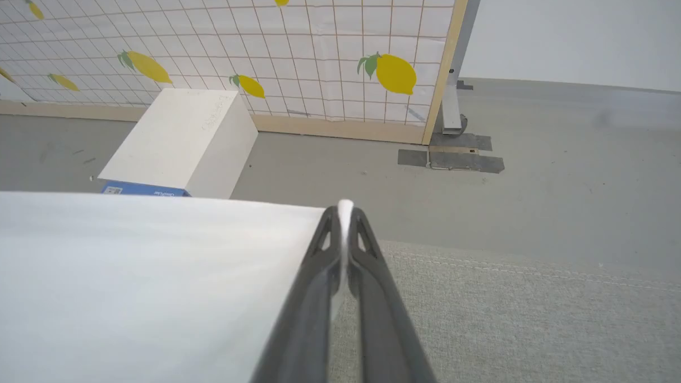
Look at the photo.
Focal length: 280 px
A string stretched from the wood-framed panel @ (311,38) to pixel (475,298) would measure 52.1 cm.
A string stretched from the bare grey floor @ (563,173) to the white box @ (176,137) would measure 89.9 cm.
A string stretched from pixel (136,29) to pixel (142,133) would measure 22.7 cm.
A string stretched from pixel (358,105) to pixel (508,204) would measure 40.5 cm.
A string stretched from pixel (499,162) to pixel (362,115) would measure 35.2 cm.
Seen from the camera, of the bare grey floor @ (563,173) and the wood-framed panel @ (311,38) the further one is the bare grey floor.
